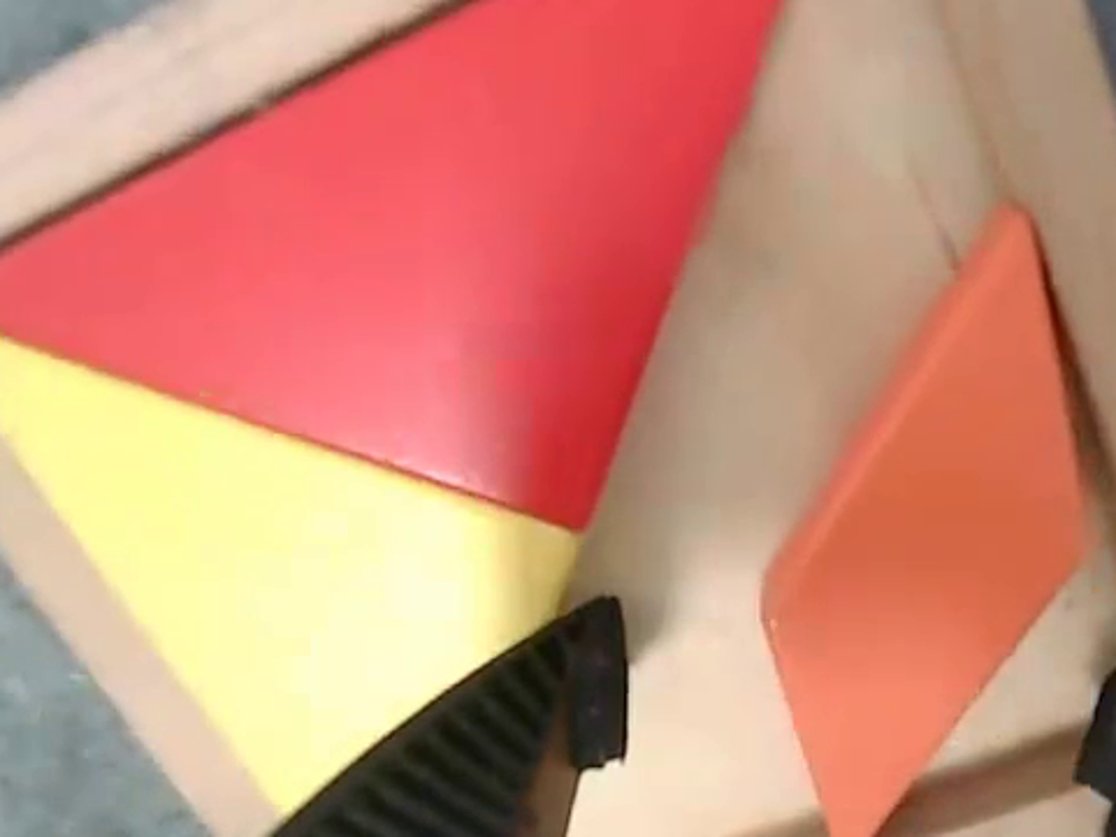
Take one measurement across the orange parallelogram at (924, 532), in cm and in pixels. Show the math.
Real span ≈ 2.6 cm
Opposite edges: (834, 473), (1041, 610)
Span in the image = √((1041 - 834)² + (610 - 473)²) = 248 px
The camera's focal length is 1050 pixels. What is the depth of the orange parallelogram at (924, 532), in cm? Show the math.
Depth = focal length · real span / span in the image = 1050 · 2.6 / 248 = 11.0 cm
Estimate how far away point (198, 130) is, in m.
0.106
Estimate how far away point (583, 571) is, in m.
0.126
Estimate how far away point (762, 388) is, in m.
0.114
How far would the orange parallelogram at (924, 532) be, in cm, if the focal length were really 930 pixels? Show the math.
Depth = focal length · real span / span in the image = 930 · 2.6 / 248 = 9.8 cm
